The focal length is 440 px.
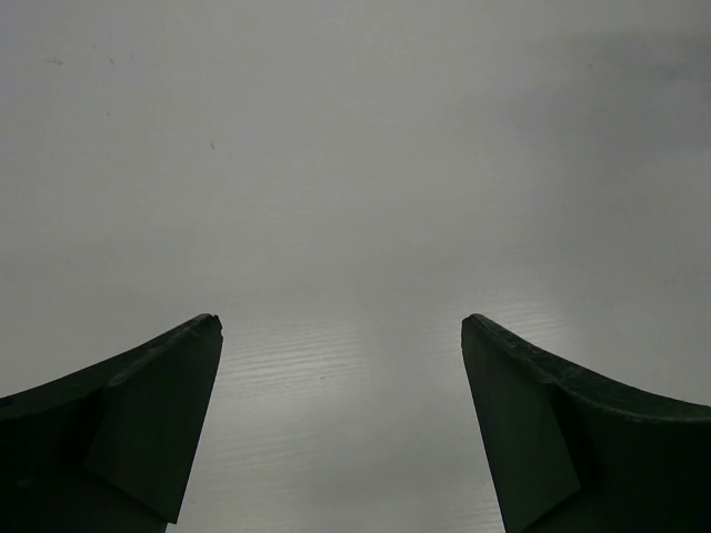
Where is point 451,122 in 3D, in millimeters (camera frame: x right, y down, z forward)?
(84, -136, 392)

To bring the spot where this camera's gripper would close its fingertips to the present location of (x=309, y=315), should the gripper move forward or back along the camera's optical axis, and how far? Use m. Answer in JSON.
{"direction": "forward", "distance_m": 0.193}

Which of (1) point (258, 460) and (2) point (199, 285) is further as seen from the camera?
(2) point (199, 285)

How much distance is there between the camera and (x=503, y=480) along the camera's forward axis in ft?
0.357

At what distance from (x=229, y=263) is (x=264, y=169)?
90mm

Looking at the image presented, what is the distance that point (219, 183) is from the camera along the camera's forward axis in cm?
37.7

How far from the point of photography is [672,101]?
0.397 m

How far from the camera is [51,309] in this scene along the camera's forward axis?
1.134ft

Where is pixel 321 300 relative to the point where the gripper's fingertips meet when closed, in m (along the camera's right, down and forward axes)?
(-0.023, 0.006, 0.197)

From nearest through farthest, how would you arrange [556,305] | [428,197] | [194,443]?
[194,443], [556,305], [428,197]

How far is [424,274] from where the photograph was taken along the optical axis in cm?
35.2

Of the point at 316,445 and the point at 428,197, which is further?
the point at 428,197

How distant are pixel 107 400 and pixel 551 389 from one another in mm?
85

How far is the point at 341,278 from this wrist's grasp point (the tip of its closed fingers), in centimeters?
20.2

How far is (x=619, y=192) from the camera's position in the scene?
0.372 m

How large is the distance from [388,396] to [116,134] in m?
0.334

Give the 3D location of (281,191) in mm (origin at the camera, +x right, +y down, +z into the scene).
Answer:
(-66, -70, 374)

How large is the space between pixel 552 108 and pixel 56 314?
46.3 cm

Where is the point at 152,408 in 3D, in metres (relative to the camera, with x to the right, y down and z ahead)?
(-0.048, 0.032, 0.101)

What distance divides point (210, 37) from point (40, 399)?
438 millimetres

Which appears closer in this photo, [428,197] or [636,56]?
[428,197]

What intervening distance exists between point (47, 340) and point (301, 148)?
10.19 inches

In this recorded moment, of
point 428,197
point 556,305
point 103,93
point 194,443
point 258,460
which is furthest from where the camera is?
point 103,93

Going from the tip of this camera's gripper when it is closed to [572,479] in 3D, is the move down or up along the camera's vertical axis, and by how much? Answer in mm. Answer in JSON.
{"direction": "down", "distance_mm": 19}

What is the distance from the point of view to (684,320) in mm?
340

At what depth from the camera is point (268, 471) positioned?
310mm

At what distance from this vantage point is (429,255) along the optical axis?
0.356 m
